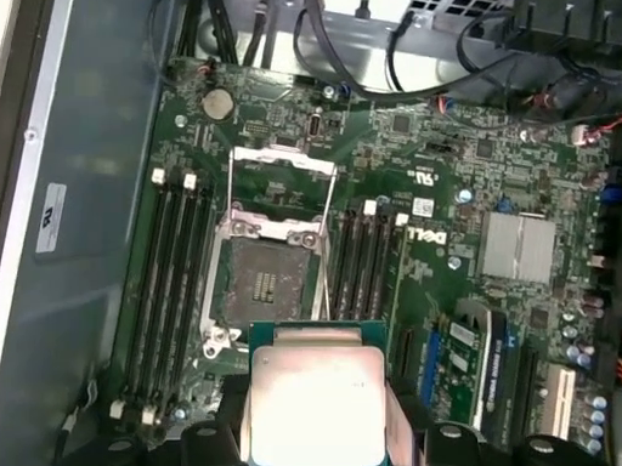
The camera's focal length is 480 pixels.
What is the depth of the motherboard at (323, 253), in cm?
31.9
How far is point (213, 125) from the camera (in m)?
0.323
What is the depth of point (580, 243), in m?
0.319
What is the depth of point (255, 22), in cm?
34.1
